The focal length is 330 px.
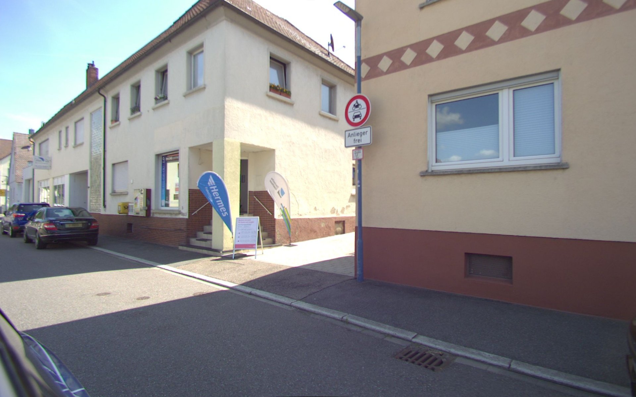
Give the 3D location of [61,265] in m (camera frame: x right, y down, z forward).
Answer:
(-6.34, 1.67, 8.33)

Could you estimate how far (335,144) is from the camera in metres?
13.7

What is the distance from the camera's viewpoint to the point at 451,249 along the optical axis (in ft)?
17.2

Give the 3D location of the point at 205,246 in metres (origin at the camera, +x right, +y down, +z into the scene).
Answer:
(-3.27, 1.45, 10.08)

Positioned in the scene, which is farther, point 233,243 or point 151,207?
point 151,207

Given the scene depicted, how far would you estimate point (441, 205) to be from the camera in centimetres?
540

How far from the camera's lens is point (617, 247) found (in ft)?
13.3

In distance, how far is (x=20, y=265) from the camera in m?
8.35

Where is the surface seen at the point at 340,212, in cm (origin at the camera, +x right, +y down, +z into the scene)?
(114, 64, 1400)

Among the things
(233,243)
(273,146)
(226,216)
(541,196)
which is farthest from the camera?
(273,146)

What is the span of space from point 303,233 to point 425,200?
6996 mm

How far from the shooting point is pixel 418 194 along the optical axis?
5630mm

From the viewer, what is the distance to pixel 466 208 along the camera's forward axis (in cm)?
516

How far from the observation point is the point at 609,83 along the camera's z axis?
13.5 ft

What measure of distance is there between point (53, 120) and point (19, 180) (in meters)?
14.8

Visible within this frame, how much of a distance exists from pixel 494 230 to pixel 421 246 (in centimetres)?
115

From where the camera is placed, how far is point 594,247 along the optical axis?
13.7 ft

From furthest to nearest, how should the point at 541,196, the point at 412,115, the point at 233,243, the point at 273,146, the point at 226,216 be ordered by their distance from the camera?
the point at 273,146
the point at 233,243
the point at 226,216
the point at 412,115
the point at 541,196

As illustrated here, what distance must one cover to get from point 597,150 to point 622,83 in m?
0.81

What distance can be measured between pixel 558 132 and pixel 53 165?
1132 inches

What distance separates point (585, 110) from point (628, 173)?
2.96 ft

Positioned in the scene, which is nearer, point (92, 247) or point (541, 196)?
point (541, 196)
